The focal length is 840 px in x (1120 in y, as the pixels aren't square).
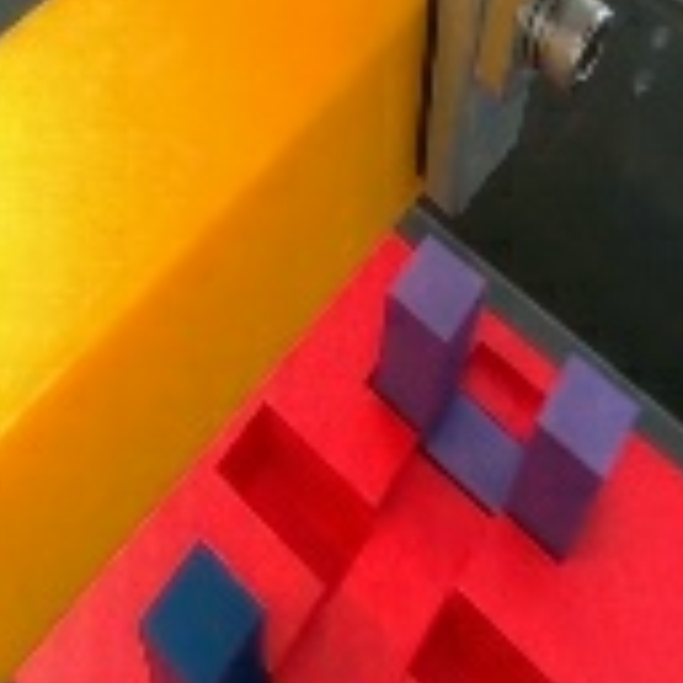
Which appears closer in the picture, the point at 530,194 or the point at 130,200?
the point at 130,200

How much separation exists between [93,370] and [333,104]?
3.7cm

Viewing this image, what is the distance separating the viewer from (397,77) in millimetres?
109

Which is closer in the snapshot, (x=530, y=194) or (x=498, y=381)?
(x=498, y=381)

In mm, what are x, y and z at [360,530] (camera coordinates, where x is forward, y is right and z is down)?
(381, 8, 63)

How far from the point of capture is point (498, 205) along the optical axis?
468 millimetres

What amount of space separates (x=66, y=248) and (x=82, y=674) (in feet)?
0.875

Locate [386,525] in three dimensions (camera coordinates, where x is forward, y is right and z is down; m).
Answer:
(0.370, 0.020, 0.059)

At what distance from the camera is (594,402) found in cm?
32.7

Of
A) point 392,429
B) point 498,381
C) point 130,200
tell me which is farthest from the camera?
point 498,381

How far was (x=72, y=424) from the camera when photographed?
3.44 inches

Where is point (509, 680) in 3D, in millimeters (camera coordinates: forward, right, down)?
(359, 70, 105)

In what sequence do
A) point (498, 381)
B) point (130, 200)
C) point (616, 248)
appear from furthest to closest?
point (616, 248)
point (498, 381)
point (130, 200)

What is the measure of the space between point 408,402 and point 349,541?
0.058 metres

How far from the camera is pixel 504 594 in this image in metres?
0.350

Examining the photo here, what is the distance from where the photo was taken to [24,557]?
9.2 cm

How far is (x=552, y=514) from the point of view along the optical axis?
34.4 centimetres

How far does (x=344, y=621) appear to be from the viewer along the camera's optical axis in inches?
13.81

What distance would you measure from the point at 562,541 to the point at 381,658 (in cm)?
8.2

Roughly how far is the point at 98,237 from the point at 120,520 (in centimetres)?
3.1

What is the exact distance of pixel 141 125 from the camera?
9.5 cm

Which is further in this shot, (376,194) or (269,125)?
(376,194)
